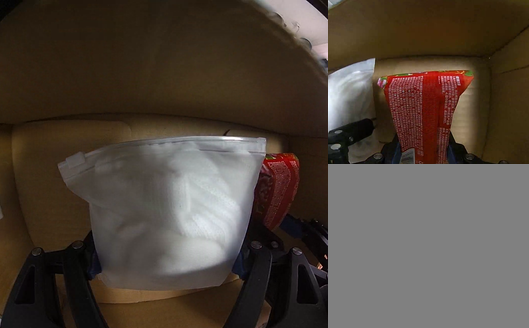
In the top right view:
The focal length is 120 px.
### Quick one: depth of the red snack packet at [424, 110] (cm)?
About 7.9 cm.

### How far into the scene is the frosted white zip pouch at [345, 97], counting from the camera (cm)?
About 10.7 cm.

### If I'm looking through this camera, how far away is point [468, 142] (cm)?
About 12.9 cm.

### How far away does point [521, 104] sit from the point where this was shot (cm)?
About 6.7 cm.

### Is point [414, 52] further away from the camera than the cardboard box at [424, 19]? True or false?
True.

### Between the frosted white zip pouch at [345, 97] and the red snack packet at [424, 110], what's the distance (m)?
About 0.092 m.

